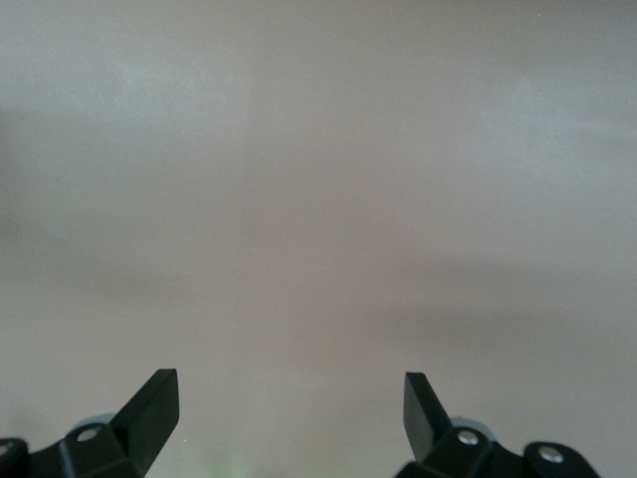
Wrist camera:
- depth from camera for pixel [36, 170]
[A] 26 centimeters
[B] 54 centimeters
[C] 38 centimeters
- [B]
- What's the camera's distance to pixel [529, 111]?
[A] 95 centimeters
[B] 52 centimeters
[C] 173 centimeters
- [B]
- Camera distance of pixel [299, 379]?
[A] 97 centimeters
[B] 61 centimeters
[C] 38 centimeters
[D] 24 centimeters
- [B]
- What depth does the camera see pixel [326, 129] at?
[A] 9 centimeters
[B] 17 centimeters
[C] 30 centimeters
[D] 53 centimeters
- [D]
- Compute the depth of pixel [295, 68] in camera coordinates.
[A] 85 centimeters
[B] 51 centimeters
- [B]
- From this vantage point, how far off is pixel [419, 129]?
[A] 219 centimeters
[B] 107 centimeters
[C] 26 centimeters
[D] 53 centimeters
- [D]
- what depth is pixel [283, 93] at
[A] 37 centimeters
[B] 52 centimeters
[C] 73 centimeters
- [B]
